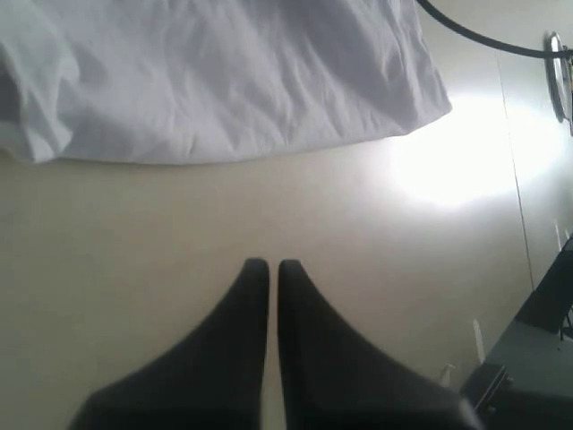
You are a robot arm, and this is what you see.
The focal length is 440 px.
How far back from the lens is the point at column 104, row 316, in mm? 202 millimeters
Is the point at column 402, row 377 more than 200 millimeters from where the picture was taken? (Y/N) N
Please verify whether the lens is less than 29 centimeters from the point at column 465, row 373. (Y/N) N
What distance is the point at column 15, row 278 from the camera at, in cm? 17.8 centimeters
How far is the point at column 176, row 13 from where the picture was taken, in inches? 9.6 inches
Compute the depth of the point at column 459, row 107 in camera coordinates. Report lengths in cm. 59.7 centimeters
